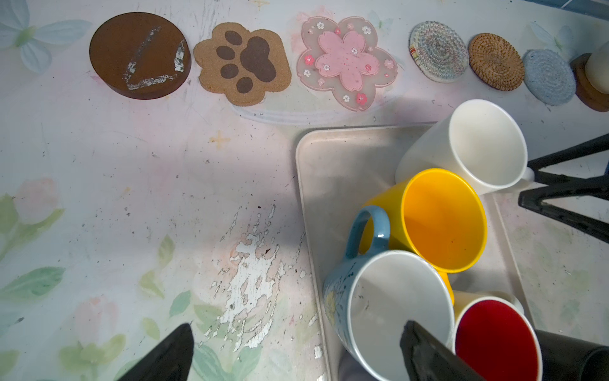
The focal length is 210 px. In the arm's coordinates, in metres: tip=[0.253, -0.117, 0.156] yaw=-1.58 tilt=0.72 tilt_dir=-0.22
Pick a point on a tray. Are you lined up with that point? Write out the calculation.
Tray: pixel (347, 160)
Where the gripper would land if lowered vertically: (270, 288)
Error right in the picture ≈ 0.098 m
Error up in the picture ≈ 0.148 m
Picture right, in the arm's axes = (cos(yaw), sin(yaw)) = (cos(-1.58), sin(-1.58)) = (-0.009, -1.000)
Picture up, in the arm's axes = (-sin(yaw), cos(yaw)) = (1.000, -0.009)
Move = error right * picture right + error up * picture up = 0.098 * (-0.009, -1.000) + 0.148 * (1.000, -0.009) = (0.147, -0.099) m
New position = tip + move = (0.253, -0.117) + (0.147, -0.099) = (0.400, -0.216) m
Distance to move = sqrt(0.147^2 + (-0.099)^2) = 0.177 m
Lined up (within 0.02 m)? 0.177 >= 0.02, so no
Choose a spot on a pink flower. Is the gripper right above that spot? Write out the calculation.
Pink flower: pixel (347, 64)
Where the gripper would land if lowered vertically: (270, 288)
Error right in the picture ≈ 0.106 m
Error up in the picture ≈ 0.292 m
Picture right, in the arm's axes = (cos(yaw), sin(yaw)) = (cos(-1.58), sin(-1.58)) = (-0.009, -1.000)
Picture up, in the arm's axes = (-sin(yaw), cos(yaw)) = (1.000, -0.009)
Move = error right * picture right + error up * picture up = 0.106 * (-0.009, -1.000) + 0.292 * (1.000, -0.009) = (0.291, -0.109) m
New position = tip + move = (0.253, -0.117) + (0.291, -0.109) = (0.544, -0.226) m
Distance to move = sqrt(0.291^2 + (-0.109)^2) = 0.311 m
Lined up (within 0.02 m)? 0.311 >= 0.02, so no
